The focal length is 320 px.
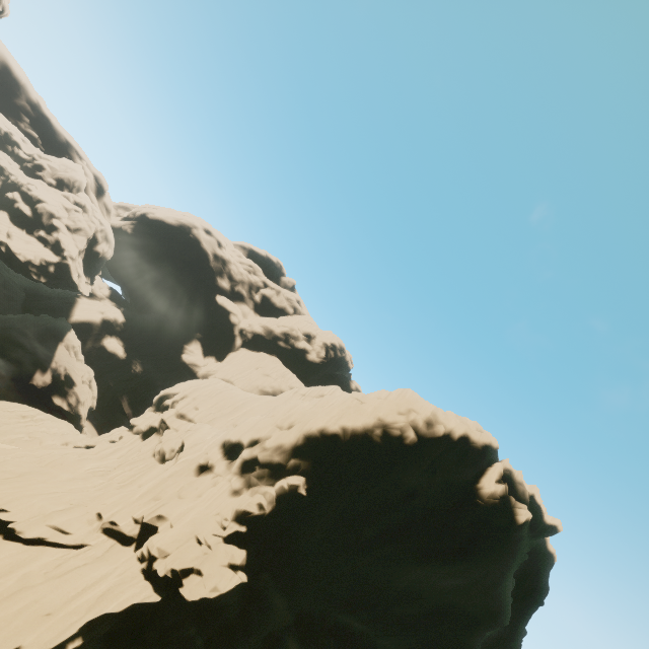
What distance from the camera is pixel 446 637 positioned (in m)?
21.9

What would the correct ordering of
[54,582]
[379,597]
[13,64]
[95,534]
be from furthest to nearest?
1. [13,64]
2. [379,597]
3. [95,534]
4. [54,582]

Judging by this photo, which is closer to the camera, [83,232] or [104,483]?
[104,483]

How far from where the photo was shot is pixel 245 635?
1822 cm

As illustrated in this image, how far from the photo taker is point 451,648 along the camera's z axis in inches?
870

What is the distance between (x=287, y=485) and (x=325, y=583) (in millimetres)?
7550

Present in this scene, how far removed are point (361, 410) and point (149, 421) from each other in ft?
97.2

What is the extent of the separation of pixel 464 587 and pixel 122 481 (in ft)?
87.5

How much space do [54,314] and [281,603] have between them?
259 feet

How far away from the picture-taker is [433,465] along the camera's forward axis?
23391 millimetres

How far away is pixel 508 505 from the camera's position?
2209 cm

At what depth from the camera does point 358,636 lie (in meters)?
23.1

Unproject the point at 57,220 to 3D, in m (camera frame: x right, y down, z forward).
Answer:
(-47.42, -18.45, 57.59)

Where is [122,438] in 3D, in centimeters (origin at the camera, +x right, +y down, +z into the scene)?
(-2548, 1437, 4088)

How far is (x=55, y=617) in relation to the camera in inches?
530

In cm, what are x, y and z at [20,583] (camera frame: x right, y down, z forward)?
(-1326, 1132, 1417)

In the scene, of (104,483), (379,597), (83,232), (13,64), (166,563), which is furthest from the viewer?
(13,64)

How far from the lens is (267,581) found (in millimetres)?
19156

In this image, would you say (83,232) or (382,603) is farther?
(83,232)

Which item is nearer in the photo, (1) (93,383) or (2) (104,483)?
(2) (104,483)

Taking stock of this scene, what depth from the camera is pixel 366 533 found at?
21.5m

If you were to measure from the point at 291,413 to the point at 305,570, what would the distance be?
33.9 feet

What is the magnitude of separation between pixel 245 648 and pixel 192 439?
606 inches
